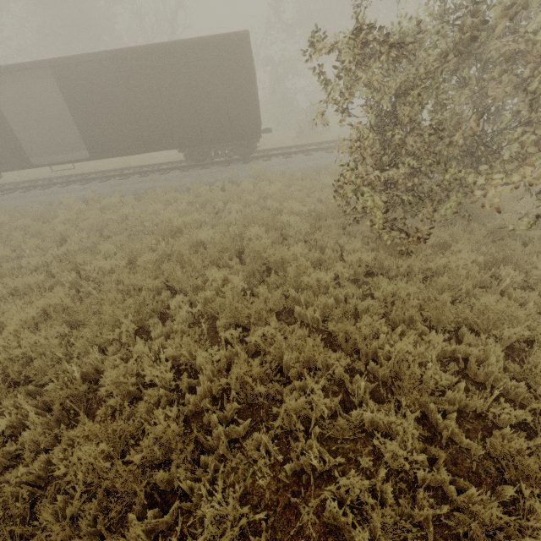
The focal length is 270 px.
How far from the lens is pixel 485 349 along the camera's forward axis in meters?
3.73

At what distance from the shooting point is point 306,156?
43.2 ft

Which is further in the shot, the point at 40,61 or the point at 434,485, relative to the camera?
the point at 40,61

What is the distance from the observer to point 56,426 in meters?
3.72

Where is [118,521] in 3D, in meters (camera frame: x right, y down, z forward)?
(-1.61, 2.66, 2.87)

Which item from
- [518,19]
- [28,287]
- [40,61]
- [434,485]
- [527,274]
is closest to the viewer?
[434,485]

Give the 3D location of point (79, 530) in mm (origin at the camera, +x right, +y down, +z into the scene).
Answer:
(-1877, 2560, 2664)

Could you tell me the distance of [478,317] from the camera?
439 cm

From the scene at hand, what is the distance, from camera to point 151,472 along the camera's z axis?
2934mm

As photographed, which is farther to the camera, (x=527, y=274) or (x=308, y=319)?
(x=527, y=274)

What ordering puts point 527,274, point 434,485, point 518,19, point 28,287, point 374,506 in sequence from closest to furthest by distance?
point 374,506, point 434,485, point 518,19, point 527,274, point 28,287

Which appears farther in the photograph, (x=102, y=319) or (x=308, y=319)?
(x=102, y=319)

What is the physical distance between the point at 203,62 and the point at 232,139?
2.93 metres

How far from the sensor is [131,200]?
439 inches

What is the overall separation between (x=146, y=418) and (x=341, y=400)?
8.51ft

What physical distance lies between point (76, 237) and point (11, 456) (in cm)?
673

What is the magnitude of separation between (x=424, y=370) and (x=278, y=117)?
81.6 ft

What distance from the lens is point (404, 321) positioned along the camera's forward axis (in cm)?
446

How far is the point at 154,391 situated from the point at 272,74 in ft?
86.9

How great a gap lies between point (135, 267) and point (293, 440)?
5908 millimetres

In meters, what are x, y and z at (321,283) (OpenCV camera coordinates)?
(0.97, 0.25, 5.15)

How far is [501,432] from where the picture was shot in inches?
116

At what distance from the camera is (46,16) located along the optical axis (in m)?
21.0
